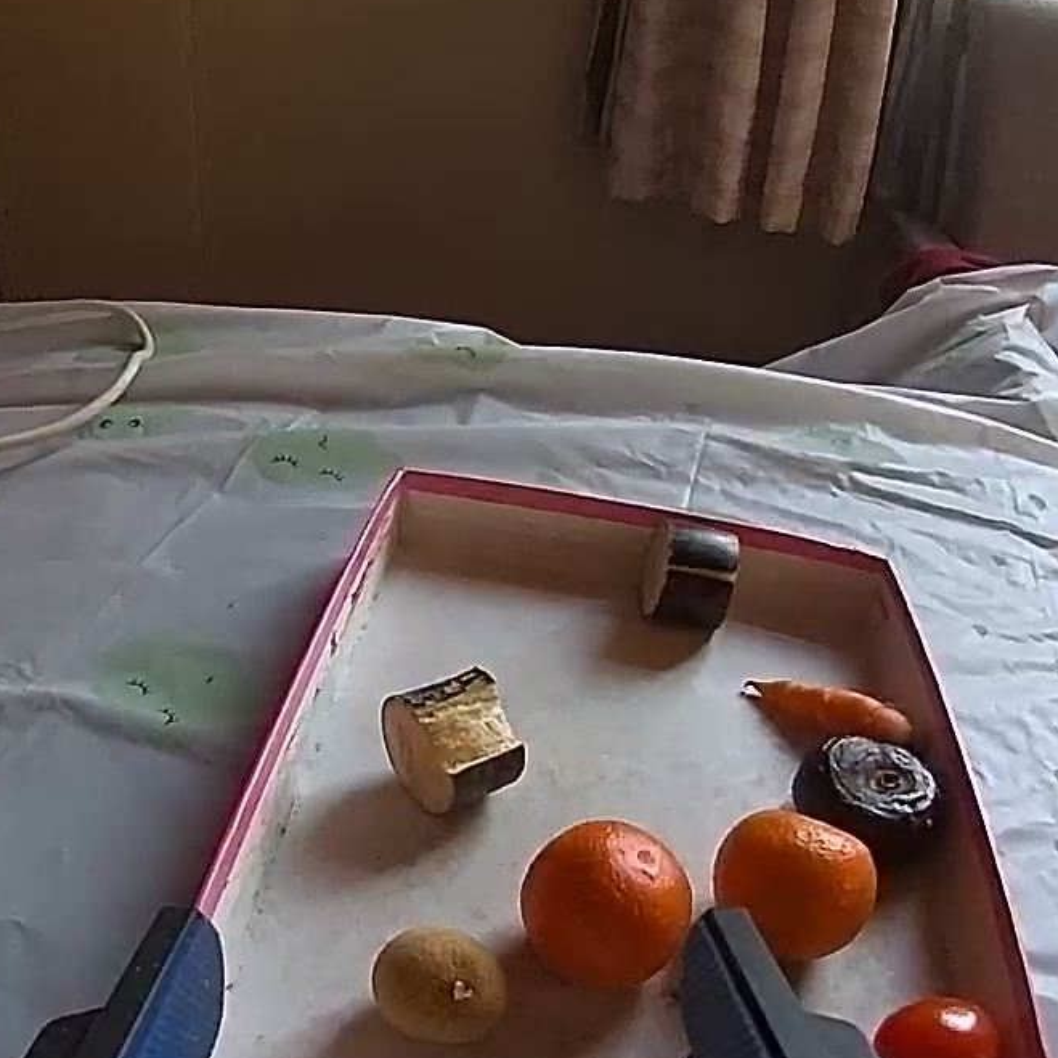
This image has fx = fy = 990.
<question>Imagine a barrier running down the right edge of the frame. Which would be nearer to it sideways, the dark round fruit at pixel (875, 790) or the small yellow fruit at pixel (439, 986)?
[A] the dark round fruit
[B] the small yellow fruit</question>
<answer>[A]</answer>
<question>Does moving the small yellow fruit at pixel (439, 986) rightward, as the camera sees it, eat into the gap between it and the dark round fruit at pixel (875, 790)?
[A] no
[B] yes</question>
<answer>[B]</answer>
